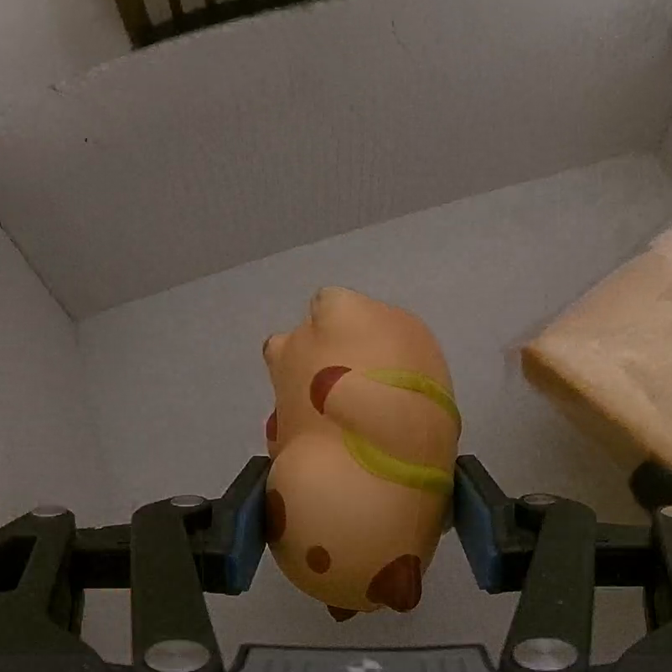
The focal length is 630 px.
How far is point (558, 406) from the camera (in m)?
0.176
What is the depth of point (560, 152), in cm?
24.7
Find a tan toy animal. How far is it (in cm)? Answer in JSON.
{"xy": [366, 426], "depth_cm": 13.4}
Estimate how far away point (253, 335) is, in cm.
22.9
